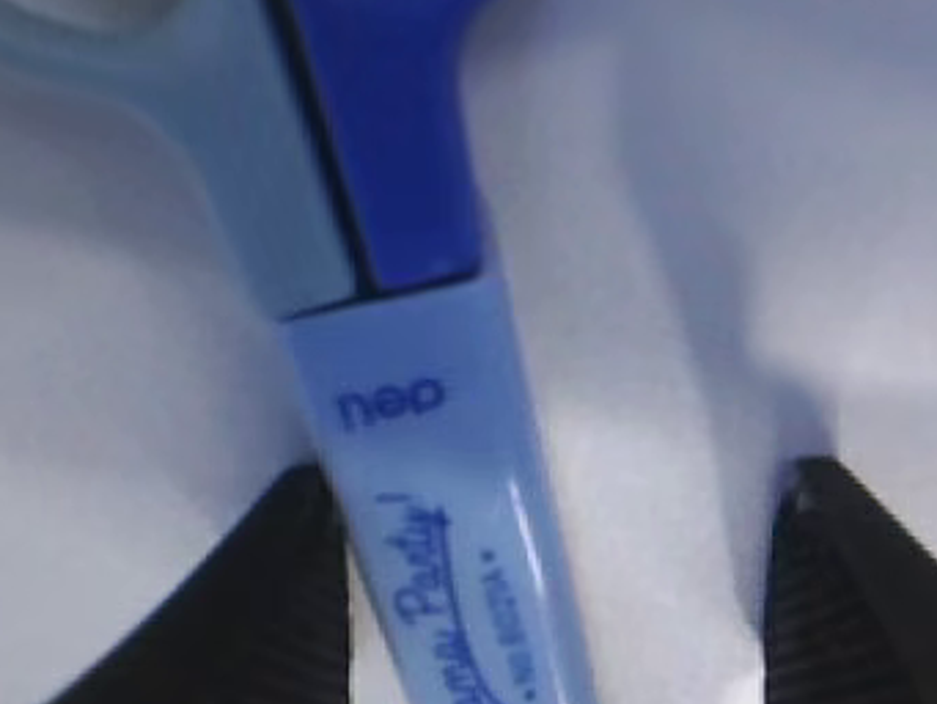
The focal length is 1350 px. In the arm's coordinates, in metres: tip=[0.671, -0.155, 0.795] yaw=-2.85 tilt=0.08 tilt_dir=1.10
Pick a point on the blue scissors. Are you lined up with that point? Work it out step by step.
Blue scissors: pixel (311, 108)
Going straight down, the gripper lands at: (549, 503)
Error right in the image ≈ -0.016 m
Error up in the image ≈ 0.041 m
Image right, in the arm's axes = (cos(yaw), sin(yaw)) = (cos(-2.85), sin(-2.85)) = (-0.958, -0.287)
Image up, in the arm's axes = (-sin(yaw), cos(yaw)) = (0.287, -0.958)
Move = error right × image right + error up × image up = -0.016 × (-0.958, -0.287) + 0.041 × (0.287, -0.958) = (0.027, -0.035) m
Target = tip + move = (0.671, -0.155) + (0.027, -0.035) = (0.698, -0.190) m
Length of the move = √(0.027² + (-0.035)²) = 0.044 m
Lined up (within 0.02 m)? 0.044 ≥ 0.02, so no
